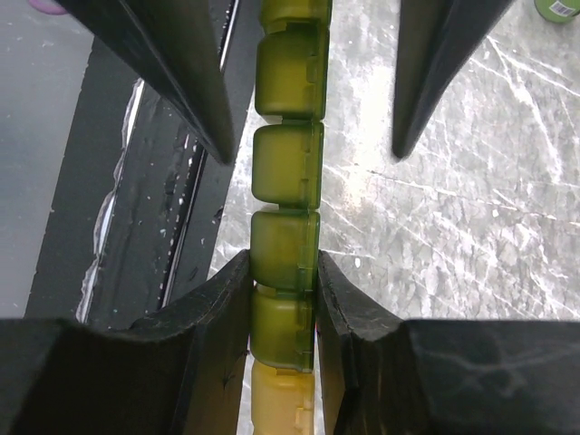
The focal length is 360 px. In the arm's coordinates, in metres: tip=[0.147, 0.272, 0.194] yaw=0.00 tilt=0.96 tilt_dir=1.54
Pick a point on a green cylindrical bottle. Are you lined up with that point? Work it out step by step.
Green cylindrical bottle: pixel (563, 15)
Where the gripper would land if lowered straight down: (284, 259)
Offset right in the picture ≈ 0.268 m
Offset up in the picture ≈ 0.230 m
Picture right, in the arm's axes = (cos(yaw), sin(yaw)) = (cos(0.00), sin(0.00)) = (1.000, 0.000)
Picture up, in the arm's axes = (-sin(yaw), cos(yaw)) = (0.000, 1.000)
Move = offset right * picture right + offset up * picture up = 0.268 * (1.000, 0.000) + 0.230 * (0.000, 1.000) = (0.268, 0.230) m
Target = tip + move = (0.147, 0.272) + (0.268, 0.230) = (0.415, 0.502) m
Length of the move = sqrt(0.268^2 + 0.230^2) = 0.353 m
Lined up (within 0.02 m)? 0.353 >= 0.02, so no
